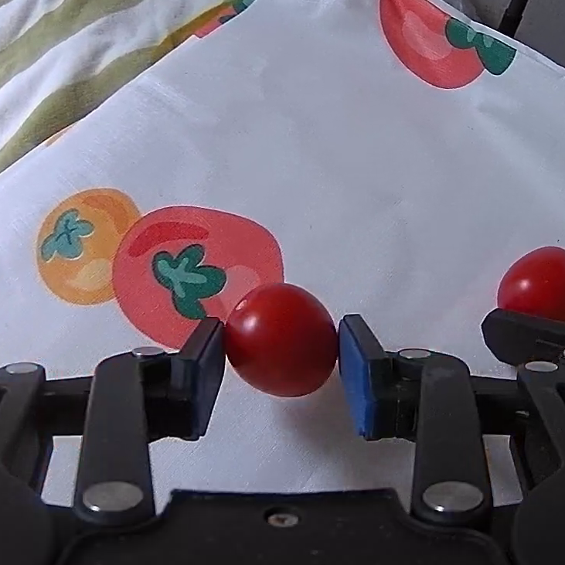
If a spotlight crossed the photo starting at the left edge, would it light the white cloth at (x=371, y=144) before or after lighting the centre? after
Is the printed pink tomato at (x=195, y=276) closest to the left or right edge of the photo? left
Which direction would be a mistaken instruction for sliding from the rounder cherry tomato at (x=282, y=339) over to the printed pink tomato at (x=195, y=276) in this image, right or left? right
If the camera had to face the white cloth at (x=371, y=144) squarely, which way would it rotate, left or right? right
